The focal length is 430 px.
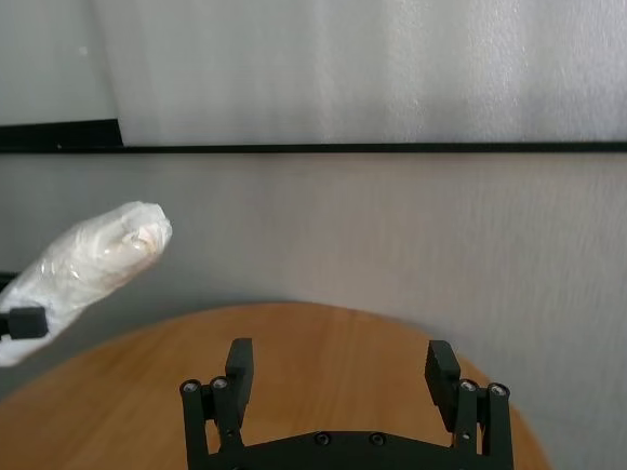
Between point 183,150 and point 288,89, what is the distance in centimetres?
20.3

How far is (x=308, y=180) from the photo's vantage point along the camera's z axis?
23.55 inches

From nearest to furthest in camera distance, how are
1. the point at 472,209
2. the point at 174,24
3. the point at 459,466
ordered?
the point at 459,466
the point at 472,209
the point at 174,24

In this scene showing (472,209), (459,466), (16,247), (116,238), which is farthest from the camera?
(16,247)

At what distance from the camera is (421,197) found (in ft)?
1.745

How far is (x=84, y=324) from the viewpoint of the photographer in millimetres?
1013

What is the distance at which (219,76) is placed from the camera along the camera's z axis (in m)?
0.582

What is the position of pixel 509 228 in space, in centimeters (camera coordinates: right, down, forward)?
(22.9, -0.8, 49.6)

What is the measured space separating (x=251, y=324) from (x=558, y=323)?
0.402 metres

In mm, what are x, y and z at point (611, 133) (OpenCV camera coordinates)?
(282, -96, 402)

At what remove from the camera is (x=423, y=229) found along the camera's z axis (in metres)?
0.546

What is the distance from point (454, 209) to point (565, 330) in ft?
0.642

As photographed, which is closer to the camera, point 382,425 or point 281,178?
point 382,425

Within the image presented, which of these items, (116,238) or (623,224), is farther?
(623,224)

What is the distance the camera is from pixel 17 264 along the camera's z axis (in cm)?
106.7

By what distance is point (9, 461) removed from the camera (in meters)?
0.413

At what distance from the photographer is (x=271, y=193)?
0.635 metres

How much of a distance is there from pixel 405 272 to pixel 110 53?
556 mm

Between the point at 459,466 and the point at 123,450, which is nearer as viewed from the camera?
the point at 459,466

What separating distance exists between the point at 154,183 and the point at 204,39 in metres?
0.275

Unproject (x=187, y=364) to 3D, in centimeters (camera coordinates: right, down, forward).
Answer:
(-16.2, 16.6, 54.3)

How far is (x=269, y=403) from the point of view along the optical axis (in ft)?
1.515

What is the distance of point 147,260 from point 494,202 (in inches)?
15.51
